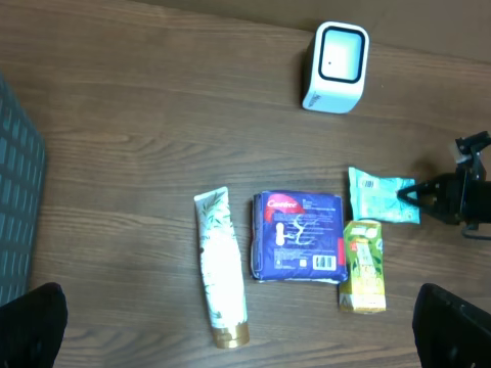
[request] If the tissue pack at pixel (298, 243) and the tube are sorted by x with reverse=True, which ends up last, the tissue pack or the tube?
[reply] the tube
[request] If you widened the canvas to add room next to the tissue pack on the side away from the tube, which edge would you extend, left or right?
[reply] right
